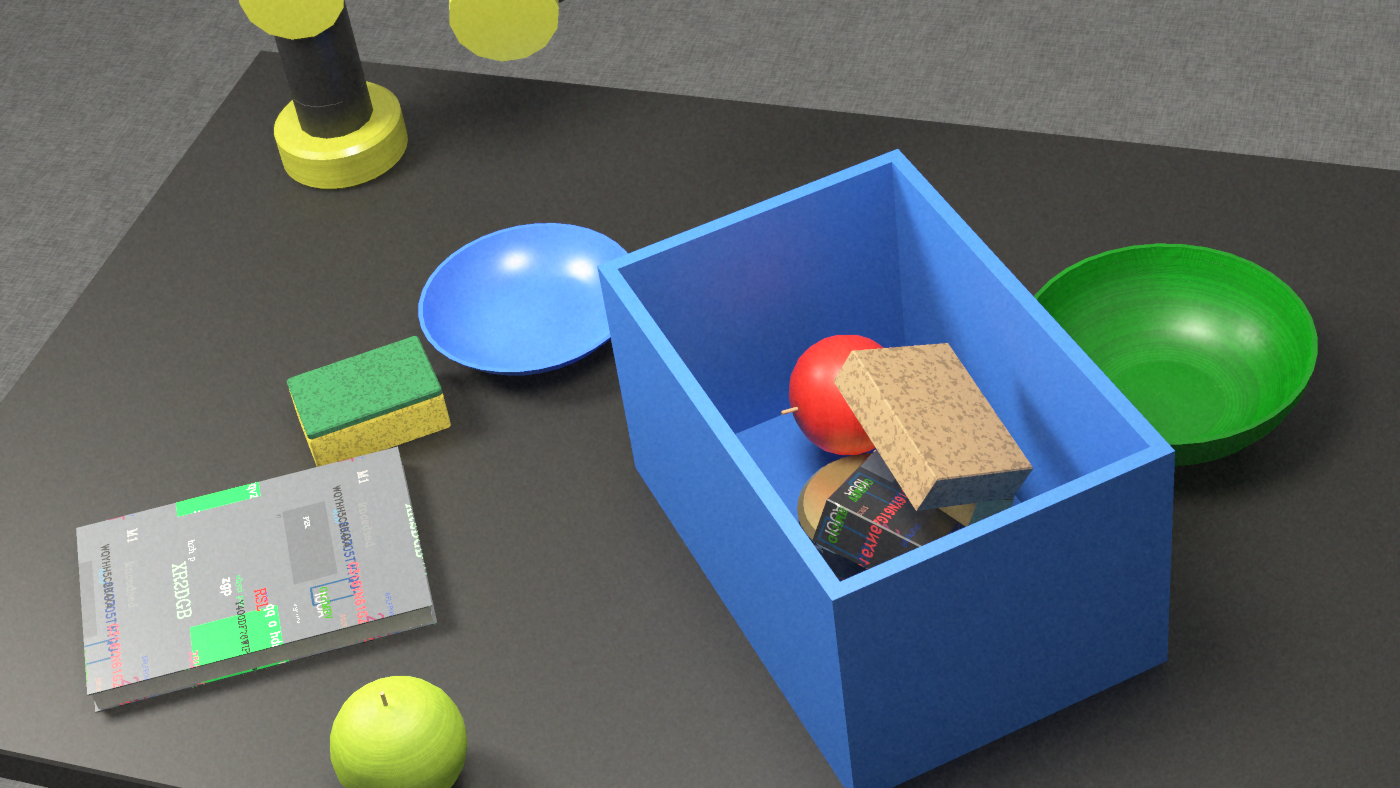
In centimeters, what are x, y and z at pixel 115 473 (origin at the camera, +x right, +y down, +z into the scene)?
(-38.4, 5.2, 154.2)

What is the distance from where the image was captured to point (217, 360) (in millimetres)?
1612

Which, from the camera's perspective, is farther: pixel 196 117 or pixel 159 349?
pixel 196 117

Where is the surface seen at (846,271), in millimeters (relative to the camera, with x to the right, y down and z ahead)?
(91, -76, 1452)

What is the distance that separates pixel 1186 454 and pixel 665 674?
1.091 feet

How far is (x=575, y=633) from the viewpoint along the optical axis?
1.397m

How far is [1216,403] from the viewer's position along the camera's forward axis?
57.78 inches

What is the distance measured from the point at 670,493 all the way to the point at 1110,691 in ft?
0.951

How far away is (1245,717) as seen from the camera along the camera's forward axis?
1297 mm

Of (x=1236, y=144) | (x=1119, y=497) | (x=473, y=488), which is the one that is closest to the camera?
(x=1119, y=497)

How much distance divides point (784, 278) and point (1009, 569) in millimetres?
292

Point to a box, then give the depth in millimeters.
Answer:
(932, 425), 1291 millimeters

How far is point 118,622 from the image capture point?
1.422 metres

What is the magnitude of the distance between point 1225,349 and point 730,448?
1.318 ft

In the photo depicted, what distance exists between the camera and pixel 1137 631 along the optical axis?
1301 millimetres

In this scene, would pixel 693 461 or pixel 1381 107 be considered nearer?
pixel 693 461

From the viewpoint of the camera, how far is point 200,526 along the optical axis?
1473 millimetres

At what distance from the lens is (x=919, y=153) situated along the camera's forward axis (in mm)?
1687
